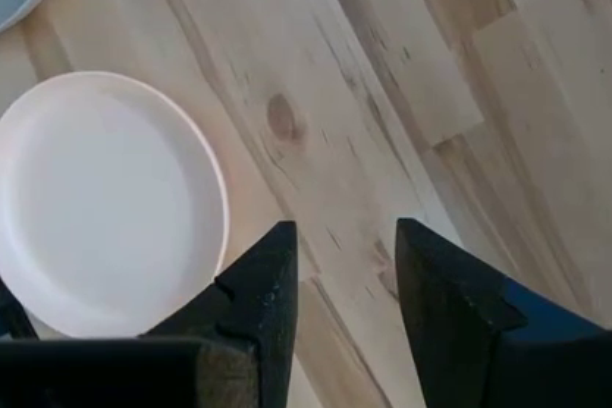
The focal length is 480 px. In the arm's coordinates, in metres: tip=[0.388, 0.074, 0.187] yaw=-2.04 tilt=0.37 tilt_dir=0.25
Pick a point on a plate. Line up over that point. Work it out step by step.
Plate: at (103, 201)
Where the gripper would land: (397, 165)
Offset right in the image ≈ -0.204 m
Offset up in the image ≈ -0.031 m
Image right, in the arm's axes = (cos(yaw), sin(yaw)) = (cos(-2.04), sin(-2.04)) = (-0.452, -0.892)
Image up, in the arm's axes = (-sin(yaw), cos(yaw)) = (0.892, -0.452)
Move = offset right × image right + offset up × image up = -0.204 × (-0.452, -0.892) + (-0.031) × (0.892, -0.452) = (0.065, 0.196) m
Goal = tip + move = (0.388, 0.074) + (0.065, 0.196) = (0.453, 0.270) m
Length of the move = √(0.065² + 0.196²) = 0.206 m
Already lined up (within 0.02 m)? 0.206 ≥ 0.02, so no
